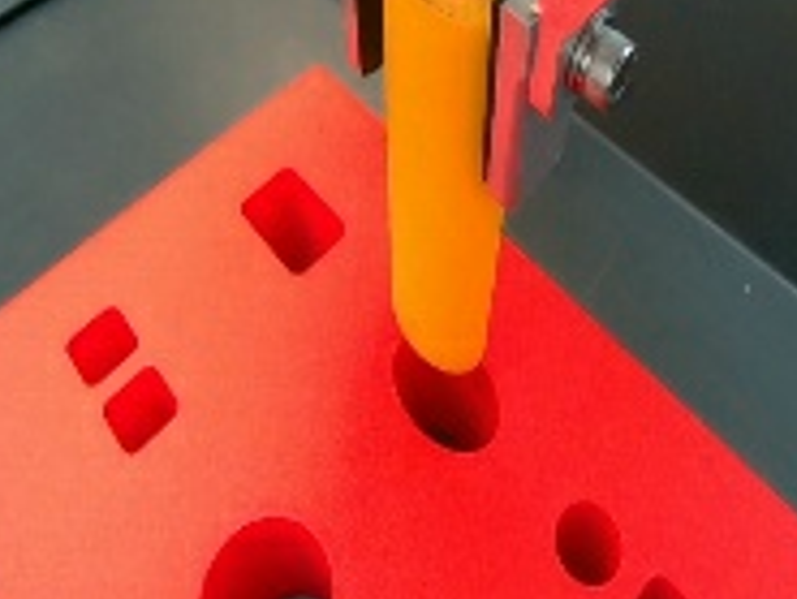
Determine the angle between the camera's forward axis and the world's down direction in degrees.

35

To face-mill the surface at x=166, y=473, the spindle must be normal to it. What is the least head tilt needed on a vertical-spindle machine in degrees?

1

